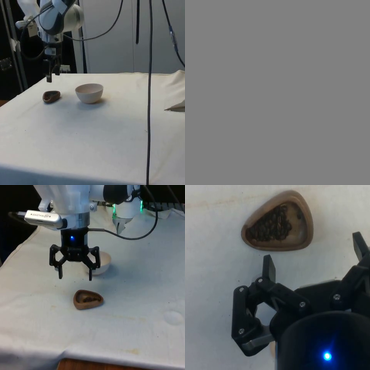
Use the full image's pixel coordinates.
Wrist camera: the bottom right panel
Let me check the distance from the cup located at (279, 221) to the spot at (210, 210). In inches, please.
roughly 3.7 in
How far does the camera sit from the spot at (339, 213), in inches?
roughly 12.2 in
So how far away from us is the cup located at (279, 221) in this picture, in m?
roughly 0.315 m
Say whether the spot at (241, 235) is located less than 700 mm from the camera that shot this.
yes
